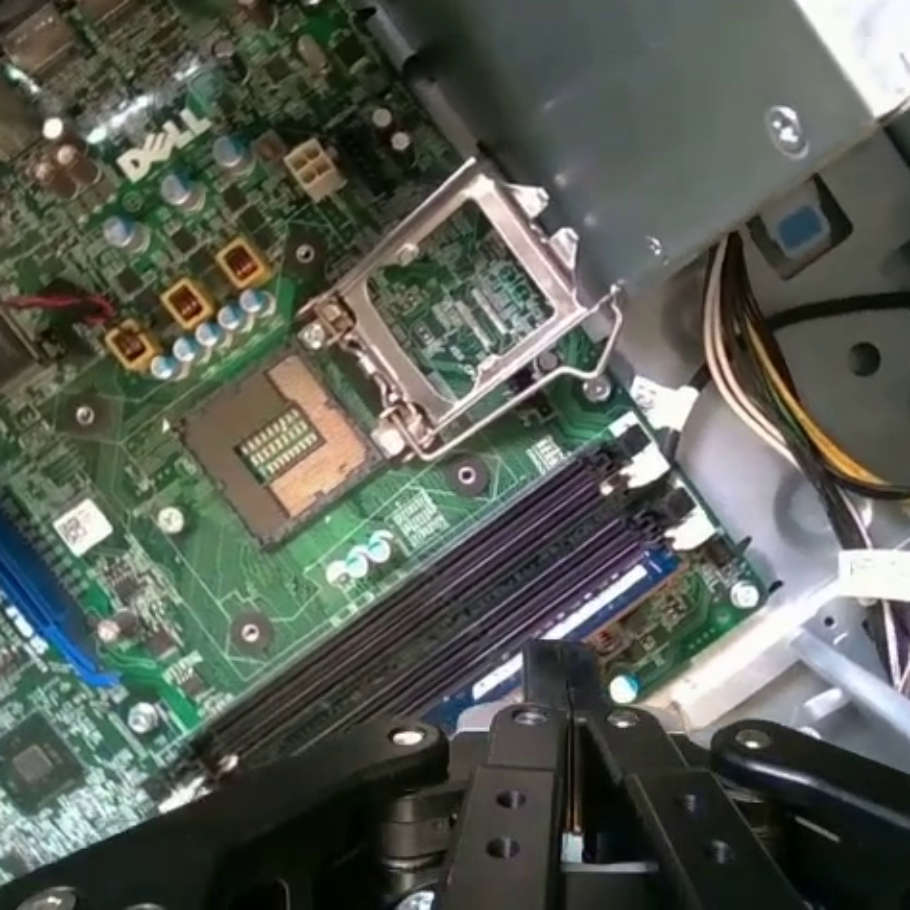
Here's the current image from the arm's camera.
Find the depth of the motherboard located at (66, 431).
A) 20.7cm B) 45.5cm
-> A
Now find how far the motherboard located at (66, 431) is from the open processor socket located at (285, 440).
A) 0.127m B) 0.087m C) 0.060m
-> C
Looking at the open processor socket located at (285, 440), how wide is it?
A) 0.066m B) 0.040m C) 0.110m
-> B
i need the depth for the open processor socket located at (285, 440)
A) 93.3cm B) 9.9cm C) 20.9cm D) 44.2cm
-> C
